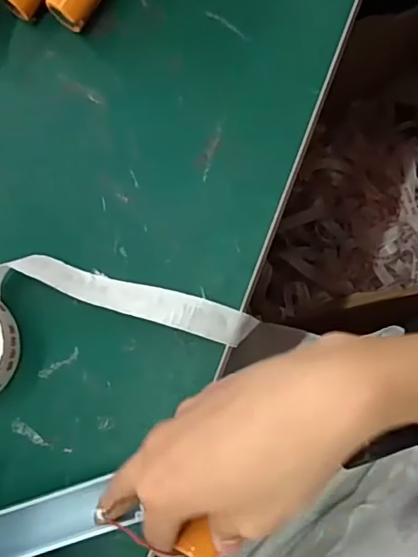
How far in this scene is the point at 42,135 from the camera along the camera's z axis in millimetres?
329

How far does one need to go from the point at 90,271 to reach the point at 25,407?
0.084 m

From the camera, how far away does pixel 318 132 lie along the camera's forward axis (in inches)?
33.52

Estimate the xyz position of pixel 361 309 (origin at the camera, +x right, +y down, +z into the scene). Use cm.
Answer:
(19.4, 4.0, 68.4)

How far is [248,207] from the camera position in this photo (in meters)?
0.303

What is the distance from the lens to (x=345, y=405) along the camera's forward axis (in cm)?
18.2

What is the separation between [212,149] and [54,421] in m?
0.174

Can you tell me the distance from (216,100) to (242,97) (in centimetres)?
1.5

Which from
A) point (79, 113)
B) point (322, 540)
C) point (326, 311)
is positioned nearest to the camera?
point (79, 113)

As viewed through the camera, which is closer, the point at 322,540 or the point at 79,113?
the point at 79,113

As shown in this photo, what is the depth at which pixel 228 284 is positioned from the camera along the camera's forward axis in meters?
0.298

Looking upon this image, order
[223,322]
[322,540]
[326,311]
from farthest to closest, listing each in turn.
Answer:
1. [326,311]
2. [322,540]
3. [223,322]

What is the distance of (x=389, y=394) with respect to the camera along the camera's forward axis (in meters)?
0.181

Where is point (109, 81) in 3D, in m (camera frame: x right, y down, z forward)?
(-0.056, -0.110, 0.325)

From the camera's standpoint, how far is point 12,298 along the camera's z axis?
12.40 inches

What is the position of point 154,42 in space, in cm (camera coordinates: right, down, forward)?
(-3.0, -13.2, 32.6)

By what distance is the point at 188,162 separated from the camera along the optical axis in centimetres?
31.2

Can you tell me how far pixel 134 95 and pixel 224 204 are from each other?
80 mm

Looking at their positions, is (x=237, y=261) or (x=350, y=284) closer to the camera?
(x=237, y=261)

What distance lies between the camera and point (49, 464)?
0.296 meters

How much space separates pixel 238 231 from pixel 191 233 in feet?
0.085

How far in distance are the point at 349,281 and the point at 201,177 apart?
1.897 feet

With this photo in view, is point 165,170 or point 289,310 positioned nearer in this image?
point 165,170
